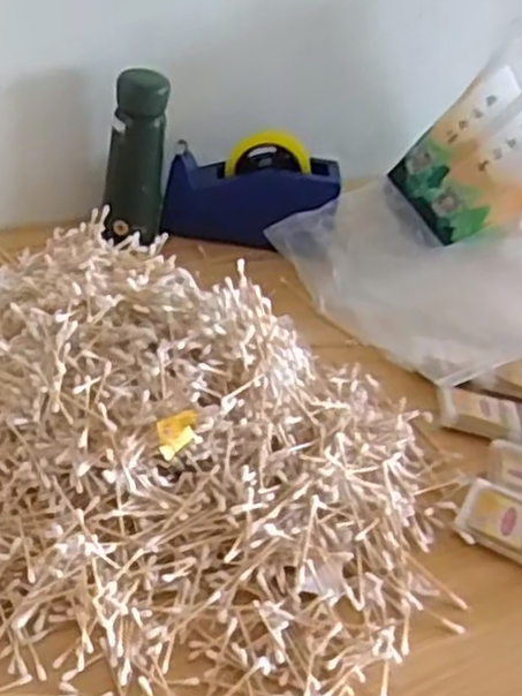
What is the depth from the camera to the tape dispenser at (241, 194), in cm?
96.4
